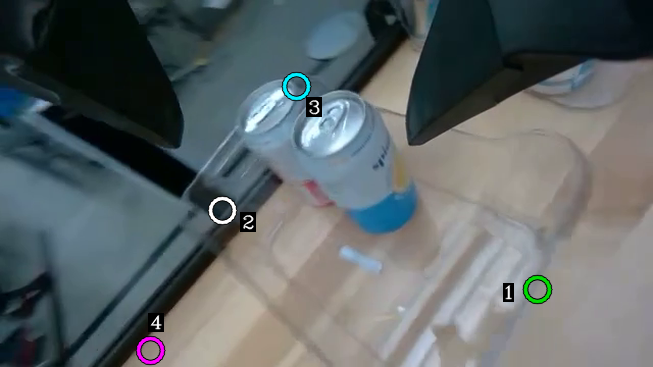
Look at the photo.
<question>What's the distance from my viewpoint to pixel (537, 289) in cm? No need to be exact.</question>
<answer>Around 23 cm.</answer>
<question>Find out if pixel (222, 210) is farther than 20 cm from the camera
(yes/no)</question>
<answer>Yes.</answer>
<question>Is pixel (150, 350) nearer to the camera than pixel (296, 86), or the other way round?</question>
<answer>Pixel (296, 86).</answer>
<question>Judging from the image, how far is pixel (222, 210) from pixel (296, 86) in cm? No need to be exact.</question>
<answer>Around 21 cm.</answer>
